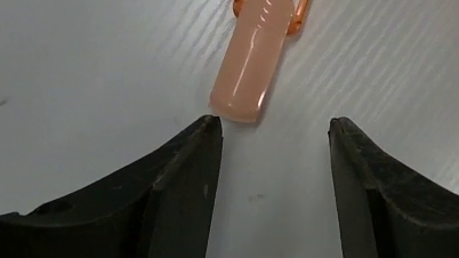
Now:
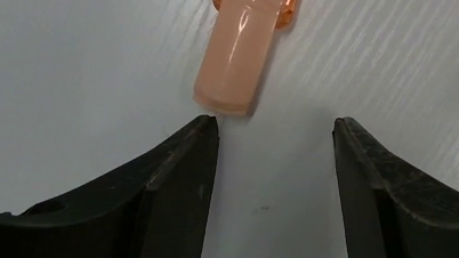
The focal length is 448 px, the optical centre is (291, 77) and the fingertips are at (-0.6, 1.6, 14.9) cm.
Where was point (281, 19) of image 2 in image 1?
[291, 29]
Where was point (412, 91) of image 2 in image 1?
[399, 99]
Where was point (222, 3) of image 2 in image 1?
[239, 14]
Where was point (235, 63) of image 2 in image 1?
[247, 76]
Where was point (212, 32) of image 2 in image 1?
[229, 44]
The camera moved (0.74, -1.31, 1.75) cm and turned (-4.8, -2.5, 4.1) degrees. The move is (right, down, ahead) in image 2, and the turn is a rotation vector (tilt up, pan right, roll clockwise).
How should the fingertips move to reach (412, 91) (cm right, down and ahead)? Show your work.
In image 1: (399, 99)
Lens distortion: small
Corrected for the turn = (399, 99) rotated by (4.8, 2.5, -4.1) degrees = (420, 53)
Disparity in y = 53 - 91 = -38 px
Pixels from centre = 53 - 77 = -24 px
Depth = (focal length * move down - pixels from centre * move ahead) / disparity = (448 * (-1.31) - (-24) * 1.75) / (-38) = (-586.88 - (-42)) / (-38) = -544.88 / (-38) = 14.3 cm
Right of the camera = (x - centre x) * depth / focal length = (412 - 291) * 14.3 / 448 = 3.9 cm
Down from the camera = (y - centre y) * depth / focal length = (91 - 77) * 14.3 / 448 = 0.4 cm
From the fingertips = (right, down, depth) - fingertips = (3.9, 0.4, 14.3) - (-0.6, 1.6, 14.9) = (4.5, -1.2, -0.6) cm
Would closing now pinch that exact spot? maybe
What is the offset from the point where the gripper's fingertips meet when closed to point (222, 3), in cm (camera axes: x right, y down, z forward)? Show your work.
In image 1: (239, 14)
Lens distortion: small
Corrected for the turn = (239, 14) rotated by (4.8, 2.5, -4.1) degrees = (252, -21)
Disparity in x = 252 - 222 = 30 px
Pixels from centre = 252 - 291 = -39 px
Depth = (focal length * move right - pixels from centre * move ahead) / disparity = (448 * 0.74 - (-39) * 1.75) / 30 = (331.52 - (-68.25)) / 30 = 399.77 / 30 = 13.3 cm
Right of the camera = (x - centre x) * depth / focal length = (222 - 291) * 13.3 / 448 = -2.0 cm
Down from the camera = (y - centre y) * depth / focal length = (3 - 77) * 13.3 / 448 = -2.2 cm
From the fingertips = (right, down, depth) - fingertips = (-2.0, -2.2, 13.3) - (-0.6, 1.6, 14.9) = (-1.4, -3.8, -1.6) cm
Would closing now pinch that exact spot? no
